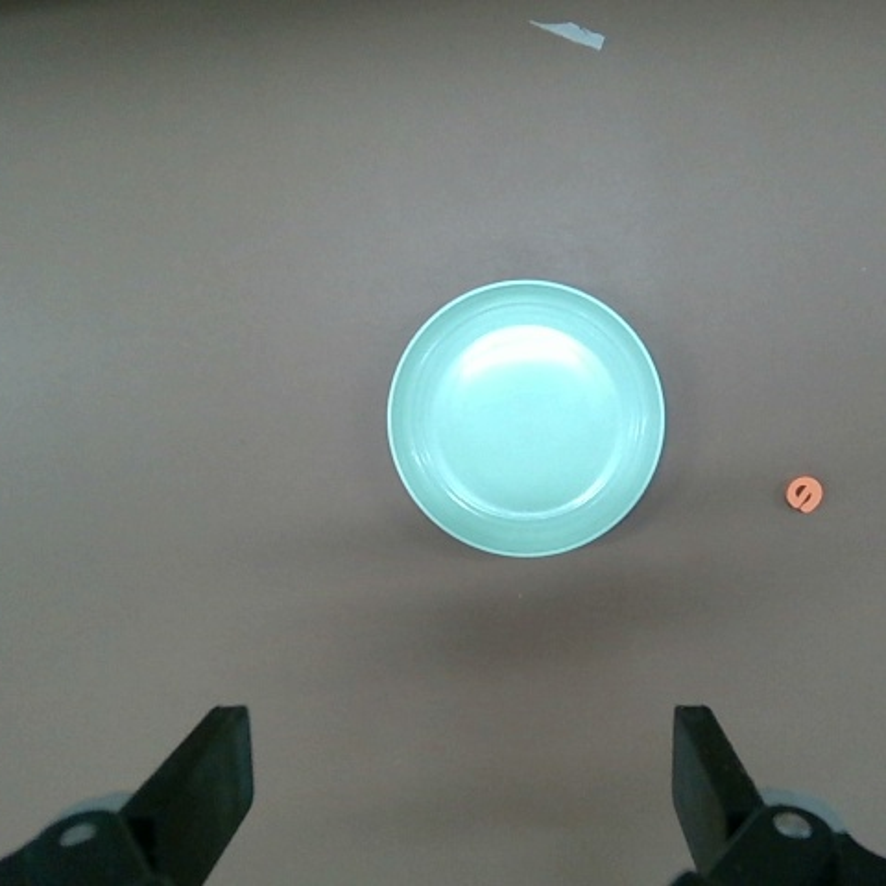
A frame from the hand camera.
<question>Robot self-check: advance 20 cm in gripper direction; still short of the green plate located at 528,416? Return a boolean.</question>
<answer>true</answer>
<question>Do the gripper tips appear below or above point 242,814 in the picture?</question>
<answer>In the picture, the gripper tips are above point 242,814.</answer>
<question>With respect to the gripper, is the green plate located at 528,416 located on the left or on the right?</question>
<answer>The answer is right.</answer>
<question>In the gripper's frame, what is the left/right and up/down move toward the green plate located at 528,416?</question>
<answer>Go 2.4 cm right and 5.6 cm up.</answer>
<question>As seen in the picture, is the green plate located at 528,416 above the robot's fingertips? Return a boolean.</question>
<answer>True.</answer>
